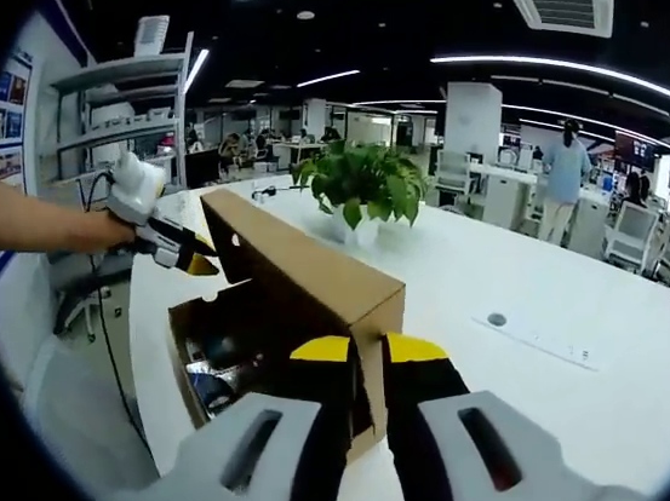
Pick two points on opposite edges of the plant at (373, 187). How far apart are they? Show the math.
Real size ~ 36.9 cm
Endpoints: (294, 180), (424, 192)
Size in the image = sqrt((424 - 294)**2 + (192 - 180)**2) = 131 px
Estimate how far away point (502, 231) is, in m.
0.892
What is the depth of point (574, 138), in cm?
178.9
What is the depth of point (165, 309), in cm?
37.8
